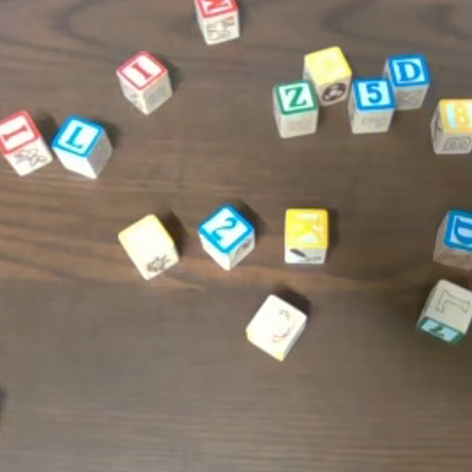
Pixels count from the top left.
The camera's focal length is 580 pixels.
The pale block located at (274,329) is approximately 1.2 in in width.
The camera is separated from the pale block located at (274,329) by 15.2 in.
